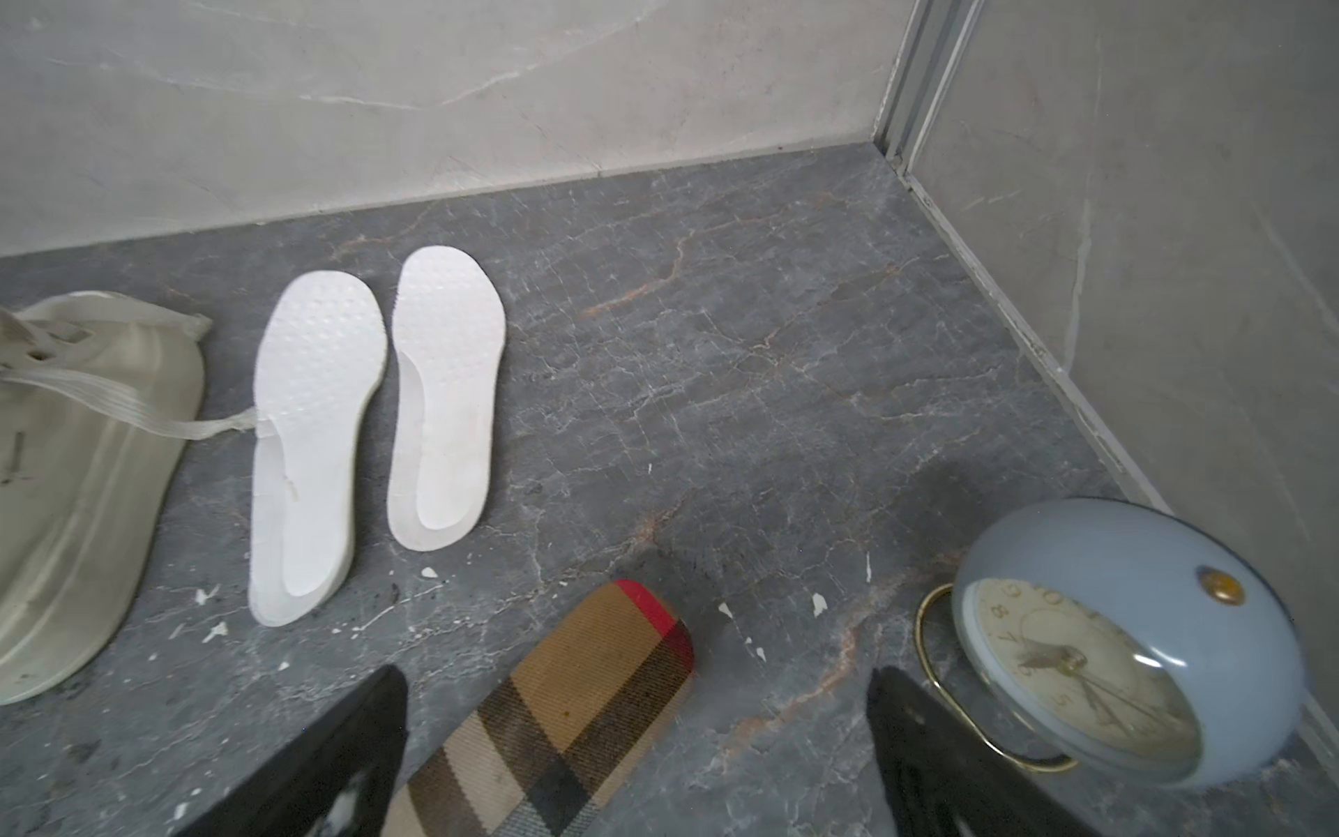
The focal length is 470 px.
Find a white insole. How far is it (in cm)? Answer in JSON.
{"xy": [448, 323], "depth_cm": 34.7}
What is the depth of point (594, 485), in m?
0.280
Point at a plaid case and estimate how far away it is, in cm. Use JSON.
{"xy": [541, 754], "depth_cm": 18.1}
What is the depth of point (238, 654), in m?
0.242
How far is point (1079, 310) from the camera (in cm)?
34.1
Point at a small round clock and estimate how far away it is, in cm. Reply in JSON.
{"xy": [1132, 640], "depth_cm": 14.4}
